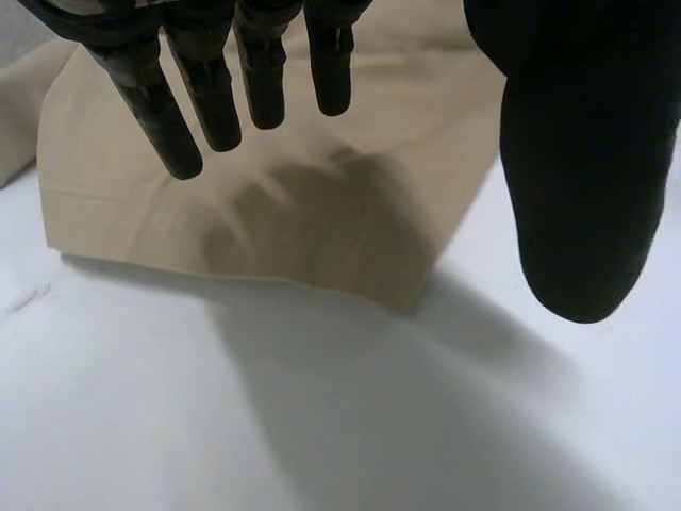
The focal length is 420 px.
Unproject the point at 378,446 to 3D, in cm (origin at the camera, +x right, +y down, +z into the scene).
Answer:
(1.3, 6.8, 15.1)

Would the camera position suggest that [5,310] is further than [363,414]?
Yes

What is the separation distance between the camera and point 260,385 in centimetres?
17.2

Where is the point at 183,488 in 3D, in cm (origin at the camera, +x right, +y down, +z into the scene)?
(-5.9, 8.5, 15.4)

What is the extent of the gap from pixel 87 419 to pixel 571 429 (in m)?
0.190

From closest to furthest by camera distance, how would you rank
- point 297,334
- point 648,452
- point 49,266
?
point 648,452
point 297,334
point 49,266

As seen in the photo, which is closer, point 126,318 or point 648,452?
point 648,452

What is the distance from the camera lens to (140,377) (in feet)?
0.601

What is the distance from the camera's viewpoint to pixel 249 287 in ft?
0.661

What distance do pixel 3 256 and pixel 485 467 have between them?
0.940 feet

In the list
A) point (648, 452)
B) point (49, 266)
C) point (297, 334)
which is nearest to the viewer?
point (648, 452)

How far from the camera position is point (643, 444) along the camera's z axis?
0.454ft

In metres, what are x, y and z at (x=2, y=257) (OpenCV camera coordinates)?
(-0.205, -0.001, 0.251)

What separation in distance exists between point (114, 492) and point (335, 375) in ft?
0.311

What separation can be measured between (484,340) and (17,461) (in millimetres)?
197

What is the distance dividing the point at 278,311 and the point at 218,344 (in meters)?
0.030

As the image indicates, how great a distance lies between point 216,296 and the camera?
20.2cm

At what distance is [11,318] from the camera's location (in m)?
0.218

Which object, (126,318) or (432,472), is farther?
(126,318)

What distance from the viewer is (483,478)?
139 mm

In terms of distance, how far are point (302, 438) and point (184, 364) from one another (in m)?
0.064

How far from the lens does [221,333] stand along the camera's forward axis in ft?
0.621

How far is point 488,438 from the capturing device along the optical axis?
5.76 inches
